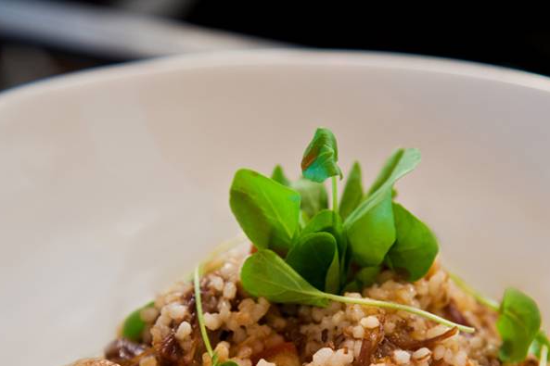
Question: dist the pea shoot at <330, 232> to the leafy garnish at <301, 291>? (in mm)
Answer: About 18 mm.

Question: More than 200 mm between the camera and the pea shoot at <330, 232>? Reply YES or NO.
Answer: YES.

Question: the depth at the food mound? (in mm)
Answer: About 327 mm.

Question: Could you estimate how far the leafy garnish at <301, 291> is from the camera? (in mm)
Answer: About 338 mm.

Question: Point <280, 356> to the food mound at <326, 356>, how far? (in mm)
Answer: About 17 mm.

